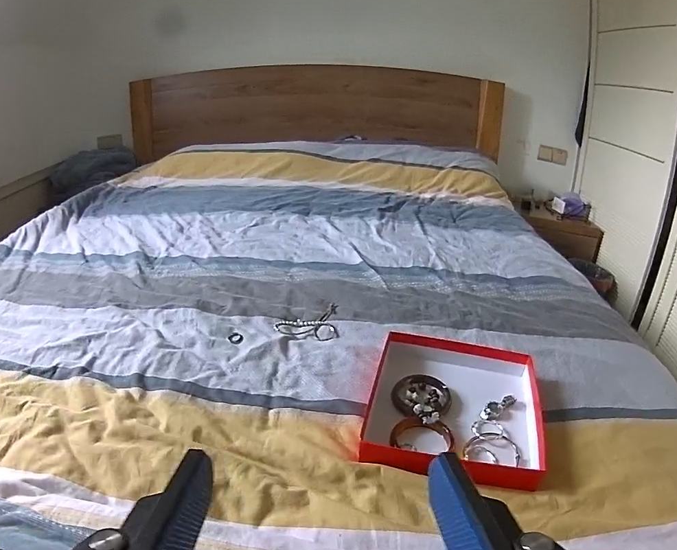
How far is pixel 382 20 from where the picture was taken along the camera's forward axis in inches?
70.50

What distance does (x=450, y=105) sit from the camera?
6.198ft

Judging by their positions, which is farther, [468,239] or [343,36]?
[343,36]

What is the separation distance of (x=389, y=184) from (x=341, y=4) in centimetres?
101.1

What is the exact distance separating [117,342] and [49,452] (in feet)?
0.769

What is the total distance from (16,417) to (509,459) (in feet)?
2.056

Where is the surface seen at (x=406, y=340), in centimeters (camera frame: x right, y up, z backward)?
(9.4, -8.9, -57.6)

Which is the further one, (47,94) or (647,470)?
(47,94)

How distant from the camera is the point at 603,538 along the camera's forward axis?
304 mm

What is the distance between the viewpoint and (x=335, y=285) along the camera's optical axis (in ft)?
2.584

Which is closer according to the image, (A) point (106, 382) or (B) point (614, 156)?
(A) point (106, 382)

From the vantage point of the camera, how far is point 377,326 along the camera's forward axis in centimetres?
65.5

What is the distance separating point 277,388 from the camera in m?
0.522

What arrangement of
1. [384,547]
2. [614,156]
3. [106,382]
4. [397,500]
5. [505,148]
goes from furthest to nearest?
[505,148], [614,156], [106,382], [397,500], [384,547]

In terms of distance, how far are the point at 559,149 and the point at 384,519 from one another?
7.215 ft

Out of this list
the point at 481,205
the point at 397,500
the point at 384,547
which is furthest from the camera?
the point at 481,205

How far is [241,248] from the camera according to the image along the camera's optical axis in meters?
0.963

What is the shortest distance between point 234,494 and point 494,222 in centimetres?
115.8

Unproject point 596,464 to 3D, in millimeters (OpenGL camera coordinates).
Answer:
(311, -209, -398)

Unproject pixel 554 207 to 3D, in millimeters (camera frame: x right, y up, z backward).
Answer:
(1080, 379, -1931)

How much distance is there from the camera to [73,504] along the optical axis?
31.8cm

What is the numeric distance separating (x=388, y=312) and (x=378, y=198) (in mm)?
776

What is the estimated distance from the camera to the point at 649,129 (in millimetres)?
1339
